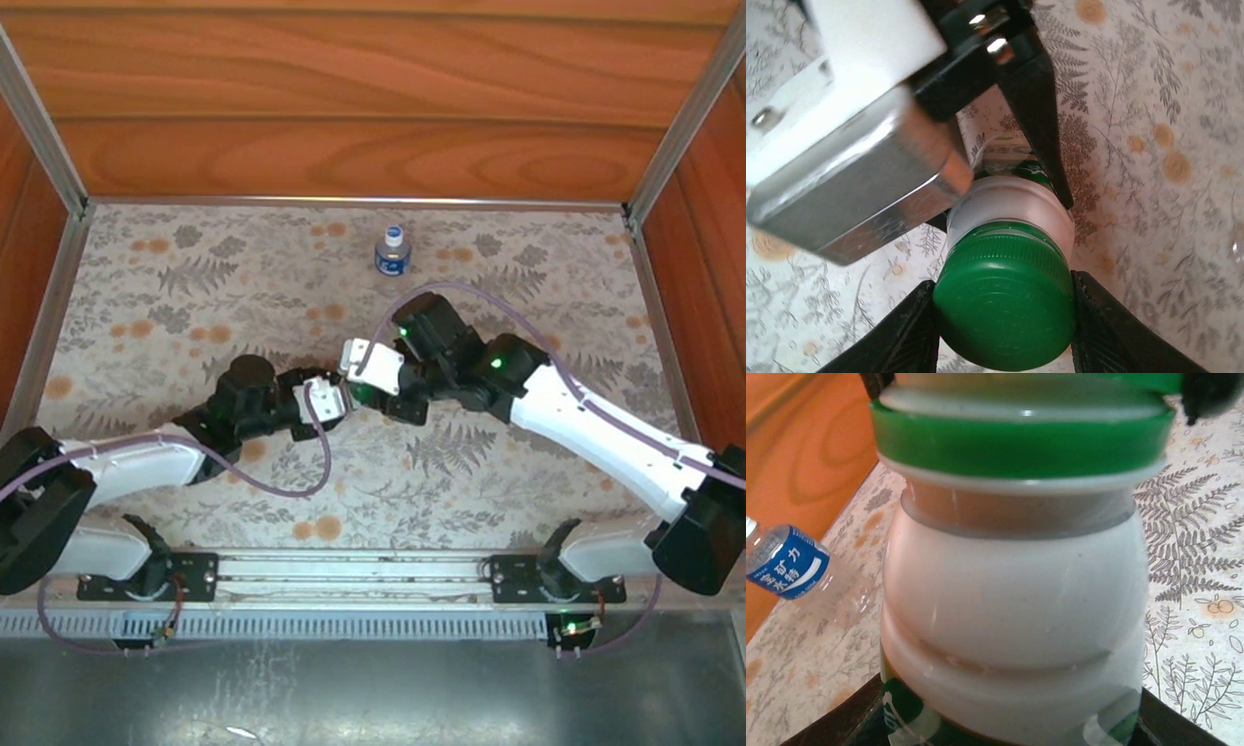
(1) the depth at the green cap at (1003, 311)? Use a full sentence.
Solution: By my estimate, the green cap at (1003, 311) is 7.9 cm from the camera.
